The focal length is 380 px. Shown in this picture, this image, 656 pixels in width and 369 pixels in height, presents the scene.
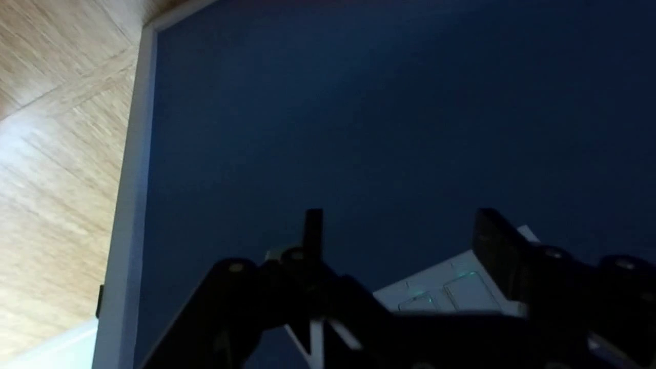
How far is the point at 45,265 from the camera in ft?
5.753

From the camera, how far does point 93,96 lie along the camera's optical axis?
1275 millimetres

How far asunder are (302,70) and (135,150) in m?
0.350

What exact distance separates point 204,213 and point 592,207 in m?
0.473

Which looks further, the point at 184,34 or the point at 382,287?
the point at 184,34

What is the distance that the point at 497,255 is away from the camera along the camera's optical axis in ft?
0.472

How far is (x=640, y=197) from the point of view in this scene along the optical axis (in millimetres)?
340

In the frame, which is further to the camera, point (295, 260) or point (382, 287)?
point (382, 287)

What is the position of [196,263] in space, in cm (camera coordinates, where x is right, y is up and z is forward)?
(-17.7, -10.2, 49.7)

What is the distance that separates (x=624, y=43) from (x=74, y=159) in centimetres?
163.6

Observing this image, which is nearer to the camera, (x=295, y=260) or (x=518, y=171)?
(x=295, y=260)

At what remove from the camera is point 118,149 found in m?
1.439

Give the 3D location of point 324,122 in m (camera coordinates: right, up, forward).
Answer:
(-0.008, 0.097, 0.571)

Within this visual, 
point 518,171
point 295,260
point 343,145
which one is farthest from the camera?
point 343,145

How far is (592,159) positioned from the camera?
37.8cm

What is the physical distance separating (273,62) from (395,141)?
37.0 cm

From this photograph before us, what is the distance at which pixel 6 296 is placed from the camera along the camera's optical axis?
5.962ft

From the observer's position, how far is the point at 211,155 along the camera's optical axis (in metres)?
0.633

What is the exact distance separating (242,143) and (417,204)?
1.066 ft

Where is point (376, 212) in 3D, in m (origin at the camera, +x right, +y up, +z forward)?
(0.055, -0.031, 0.440)

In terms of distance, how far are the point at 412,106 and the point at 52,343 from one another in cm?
260.3

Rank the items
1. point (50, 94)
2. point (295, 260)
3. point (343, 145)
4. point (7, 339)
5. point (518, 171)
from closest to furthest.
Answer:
1. point (295, 260)
2. point (518, 171)
3. point (343, 145)
4. point (50, 94)
5. point (7, 339)

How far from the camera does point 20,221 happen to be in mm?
1547
